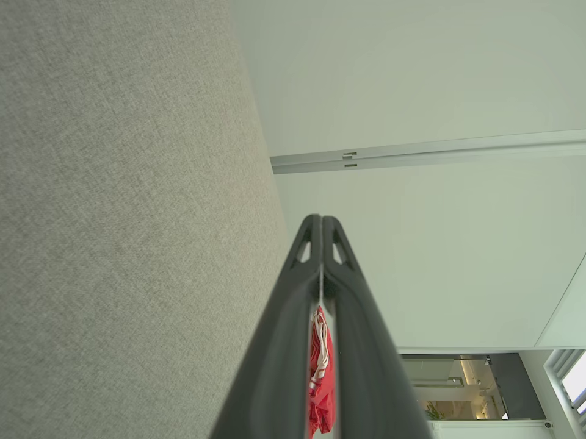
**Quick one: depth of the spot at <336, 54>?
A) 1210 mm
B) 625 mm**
B

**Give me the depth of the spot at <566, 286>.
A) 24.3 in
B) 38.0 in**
B

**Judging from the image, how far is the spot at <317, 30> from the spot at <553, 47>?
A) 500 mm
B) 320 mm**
A

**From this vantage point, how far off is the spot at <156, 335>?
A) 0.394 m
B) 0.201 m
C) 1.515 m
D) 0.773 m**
B

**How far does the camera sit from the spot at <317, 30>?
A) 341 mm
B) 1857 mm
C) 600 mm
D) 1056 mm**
C

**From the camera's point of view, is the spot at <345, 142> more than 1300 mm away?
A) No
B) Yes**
A

